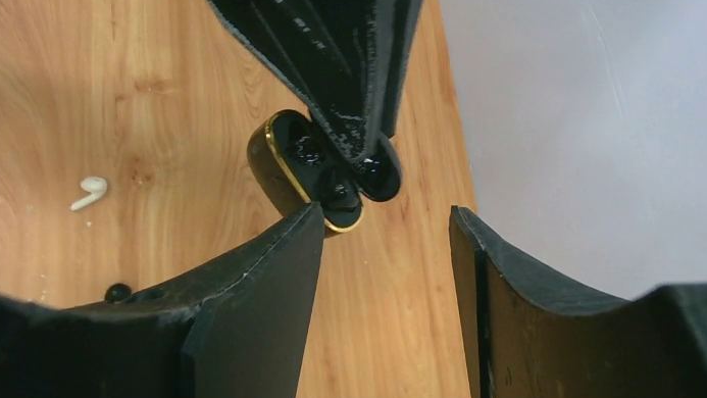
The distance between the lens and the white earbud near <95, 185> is 14 inches.
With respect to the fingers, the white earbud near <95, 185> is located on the left.
